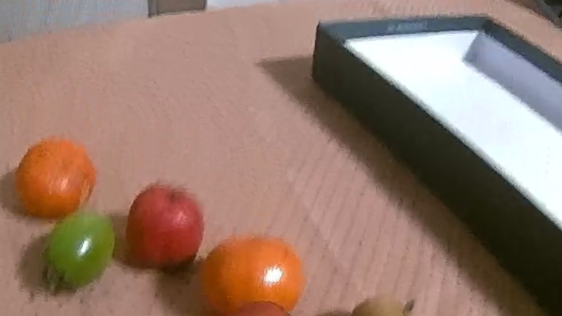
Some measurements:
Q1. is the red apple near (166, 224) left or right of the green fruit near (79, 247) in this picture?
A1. right

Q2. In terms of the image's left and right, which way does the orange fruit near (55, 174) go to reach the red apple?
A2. right

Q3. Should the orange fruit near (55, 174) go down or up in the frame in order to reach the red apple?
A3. down

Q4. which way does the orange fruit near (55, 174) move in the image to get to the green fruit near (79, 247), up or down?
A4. down

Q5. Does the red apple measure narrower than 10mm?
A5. no

